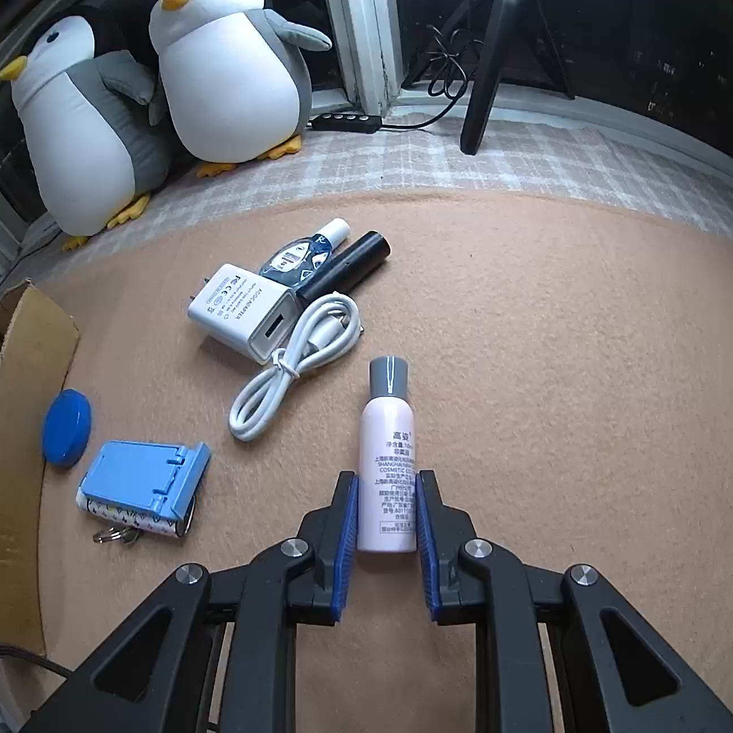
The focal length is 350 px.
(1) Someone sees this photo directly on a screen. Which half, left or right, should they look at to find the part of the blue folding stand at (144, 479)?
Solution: Left
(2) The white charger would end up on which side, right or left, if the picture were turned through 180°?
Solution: Right
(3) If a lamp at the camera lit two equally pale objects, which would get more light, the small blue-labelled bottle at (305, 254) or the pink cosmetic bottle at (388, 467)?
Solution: The pink cosmetic bottle
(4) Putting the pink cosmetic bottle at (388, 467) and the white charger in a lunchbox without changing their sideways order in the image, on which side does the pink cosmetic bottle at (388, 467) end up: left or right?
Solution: Right
